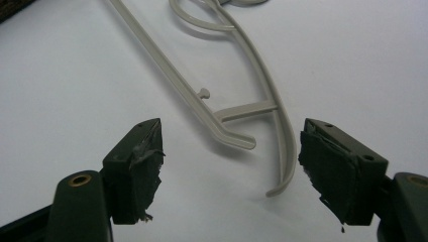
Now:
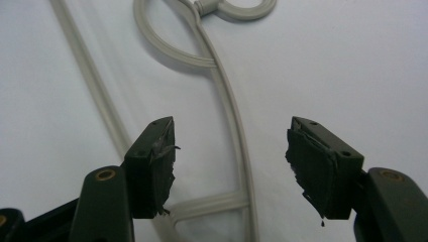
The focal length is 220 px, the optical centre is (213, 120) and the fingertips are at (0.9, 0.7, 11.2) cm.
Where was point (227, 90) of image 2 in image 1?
[247, 45]
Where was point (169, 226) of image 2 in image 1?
[215, 125]
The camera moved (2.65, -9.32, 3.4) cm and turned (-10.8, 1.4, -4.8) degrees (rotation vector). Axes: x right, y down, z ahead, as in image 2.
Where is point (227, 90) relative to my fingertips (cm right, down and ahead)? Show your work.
In image 1: (247, 45)
Lens distortion: small
With the camera's turn undone = (247, 45) rotated by (10.8, -1.4, 4.8) degrees = (253, -1)
Disparity in y = -1 − 90 = -91 px
Pixels from centre = -1 − 120 = -121 px
Depth = (focal length × move down − pixels from centre × move ahead) / disparity = (220 × (-9.32) − (-121) × 3.4) / (-91) = (-2050.4 − (-411.4)) / (-91) = -1639 / (-91) = 18.0 cm
Right of the camera = (x − centre x) × depth / focal length = (227 − 213) × 18.0 / 220 = 1.1 cm
Down from the camera = (y − centre y) × depth / focal length = (90 − 120) × 18.0 / 220 = -2.5 cm
Offset = (right, down, depth) − fingertips = (1.1, -2.5, 18.0) − (0.9, 0.7, 11.2) = (0.2, -3.2, 6.8) cm
Between the fingers? no
